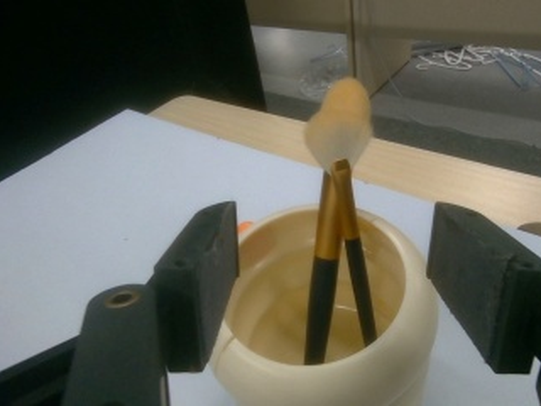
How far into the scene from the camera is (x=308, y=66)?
202.6cm

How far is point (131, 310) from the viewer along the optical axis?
64 millimetres

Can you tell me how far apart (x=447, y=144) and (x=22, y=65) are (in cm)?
133.5

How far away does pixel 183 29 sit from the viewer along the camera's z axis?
1187 mm

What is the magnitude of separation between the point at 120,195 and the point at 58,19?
700 millimetres

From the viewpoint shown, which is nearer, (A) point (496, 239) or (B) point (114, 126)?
(A) point (496, 239)

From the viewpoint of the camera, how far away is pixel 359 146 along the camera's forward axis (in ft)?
0.512

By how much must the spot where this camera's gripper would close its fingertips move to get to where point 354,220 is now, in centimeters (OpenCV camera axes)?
(1.9, 0.1, 4.8)

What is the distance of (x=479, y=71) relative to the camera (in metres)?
1.729

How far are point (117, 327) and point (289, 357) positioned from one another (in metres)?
0.181

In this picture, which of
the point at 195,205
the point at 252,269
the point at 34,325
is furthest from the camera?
the point at 195,205

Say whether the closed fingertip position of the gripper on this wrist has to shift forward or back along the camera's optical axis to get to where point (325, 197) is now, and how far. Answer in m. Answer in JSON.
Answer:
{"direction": "forward", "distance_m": 0.055}

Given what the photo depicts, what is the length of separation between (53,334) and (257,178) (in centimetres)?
21.1

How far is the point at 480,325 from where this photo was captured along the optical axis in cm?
7.4

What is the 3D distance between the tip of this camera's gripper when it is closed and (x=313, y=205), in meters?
0.076

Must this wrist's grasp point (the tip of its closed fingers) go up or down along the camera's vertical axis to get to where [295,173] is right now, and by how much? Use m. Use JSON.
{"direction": "up", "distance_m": 0.036}

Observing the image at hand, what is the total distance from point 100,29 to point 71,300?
2.848 feet

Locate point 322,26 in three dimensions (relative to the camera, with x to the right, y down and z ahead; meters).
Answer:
(0.215, -0.734, 1.509)

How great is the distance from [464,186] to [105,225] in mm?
346

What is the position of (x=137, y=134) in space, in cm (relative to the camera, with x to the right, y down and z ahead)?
(-17.0, -8.8, 48.9)

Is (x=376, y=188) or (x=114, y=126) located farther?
(x=114, y=126)

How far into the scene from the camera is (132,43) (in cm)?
103.9

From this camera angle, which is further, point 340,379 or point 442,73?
point 442,73

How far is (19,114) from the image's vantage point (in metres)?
0.840

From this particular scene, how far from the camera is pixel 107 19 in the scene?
965 millimetres

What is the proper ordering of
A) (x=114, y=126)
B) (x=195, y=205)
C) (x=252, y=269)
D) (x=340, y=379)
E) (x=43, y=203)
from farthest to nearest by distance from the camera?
1. (x=114, y=126)
2. (x=43, y=203)
3. (x=195, y=205)
4. (x=252, y=269)
5. (x=340, y=379)

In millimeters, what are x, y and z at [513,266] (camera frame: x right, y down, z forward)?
(45, 12, 64)
